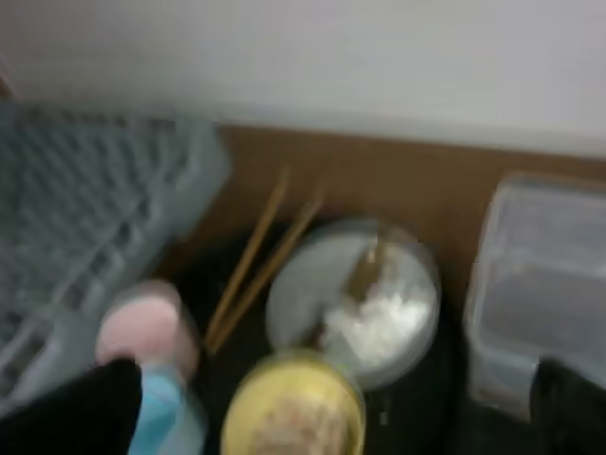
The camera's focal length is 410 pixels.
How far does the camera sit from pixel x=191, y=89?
About 761 millimeters.
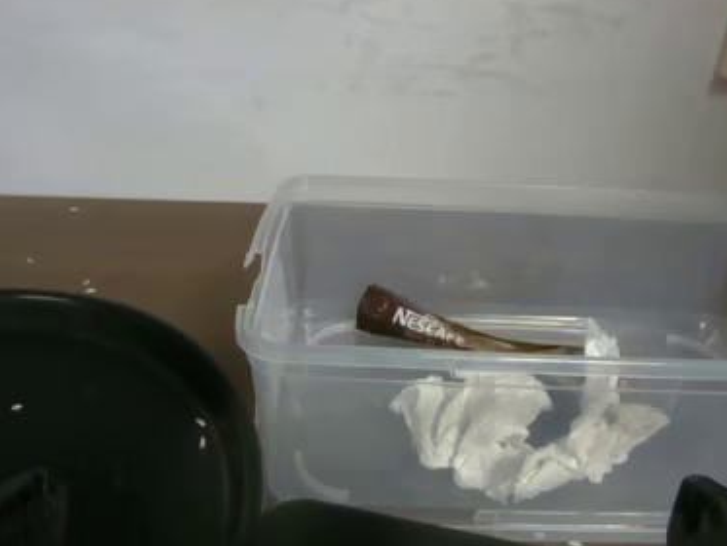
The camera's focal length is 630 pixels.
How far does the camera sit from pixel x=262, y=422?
About 274 millimeters.
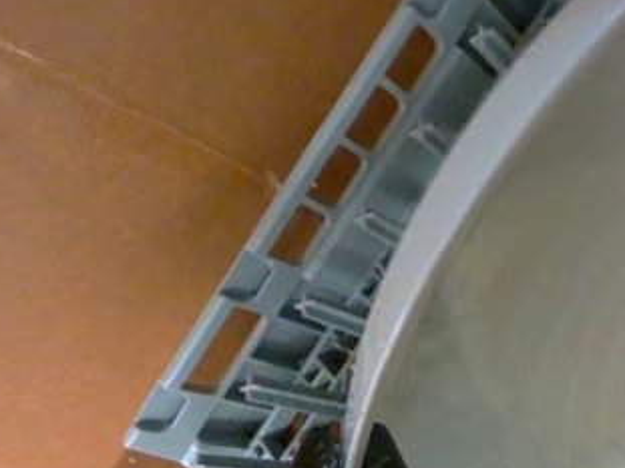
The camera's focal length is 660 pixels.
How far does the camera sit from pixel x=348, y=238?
About 385 millimeters.
